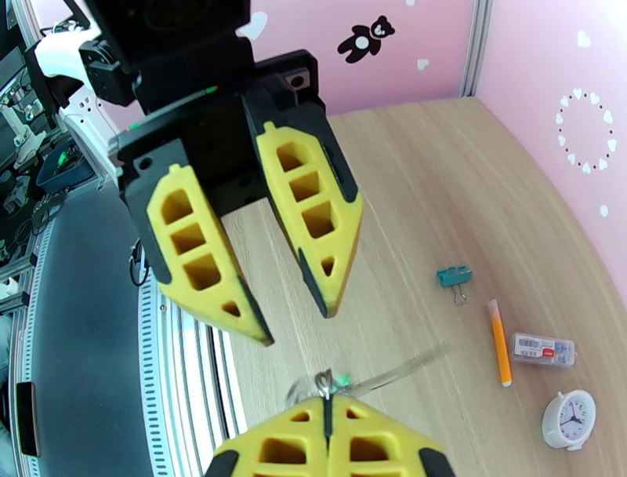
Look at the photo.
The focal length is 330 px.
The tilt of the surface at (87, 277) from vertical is 90°.
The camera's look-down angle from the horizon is 55°.
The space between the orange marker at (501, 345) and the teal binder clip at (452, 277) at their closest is 34 millimetres.
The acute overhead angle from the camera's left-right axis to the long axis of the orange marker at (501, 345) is 90°.
